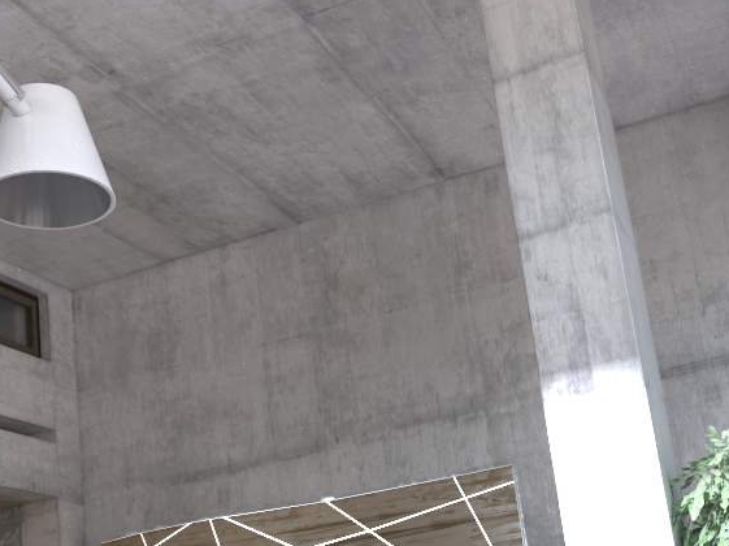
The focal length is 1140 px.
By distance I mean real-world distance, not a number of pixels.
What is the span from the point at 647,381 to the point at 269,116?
400 centimetres

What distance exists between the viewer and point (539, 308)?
182 inches

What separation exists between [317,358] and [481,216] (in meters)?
1.66

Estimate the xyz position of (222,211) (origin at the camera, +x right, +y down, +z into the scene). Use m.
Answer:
(-1.09, -0.46, 8.96)

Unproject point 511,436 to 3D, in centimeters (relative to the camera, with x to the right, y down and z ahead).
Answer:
(105, 116, 804)

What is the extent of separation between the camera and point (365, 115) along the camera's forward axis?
7865mm

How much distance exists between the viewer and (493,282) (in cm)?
846

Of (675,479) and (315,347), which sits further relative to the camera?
(315,347)

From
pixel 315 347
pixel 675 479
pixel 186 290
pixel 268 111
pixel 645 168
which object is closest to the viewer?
pixel 675 479

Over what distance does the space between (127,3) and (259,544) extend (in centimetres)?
397

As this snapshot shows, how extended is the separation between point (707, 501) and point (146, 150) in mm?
4963

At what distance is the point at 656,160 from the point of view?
27.0 feet

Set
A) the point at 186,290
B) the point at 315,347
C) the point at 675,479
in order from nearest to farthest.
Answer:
1. the point at 675,479
2. the point at 315,347
3. the point at 186,290

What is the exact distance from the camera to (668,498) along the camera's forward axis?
13.9 ft

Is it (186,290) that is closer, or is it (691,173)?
(691,173)

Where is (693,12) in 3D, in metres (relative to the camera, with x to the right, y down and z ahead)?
(2.01, -1.57, 7.16)

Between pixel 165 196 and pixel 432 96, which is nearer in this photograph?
pixel 432 96

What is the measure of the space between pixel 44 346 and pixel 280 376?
6.89 feet

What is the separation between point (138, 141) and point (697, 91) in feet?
12.6

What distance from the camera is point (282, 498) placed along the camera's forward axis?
863 cm

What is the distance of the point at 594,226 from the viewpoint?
462 centimetres

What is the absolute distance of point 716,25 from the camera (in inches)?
288

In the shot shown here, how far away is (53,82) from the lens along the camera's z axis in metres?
7.12
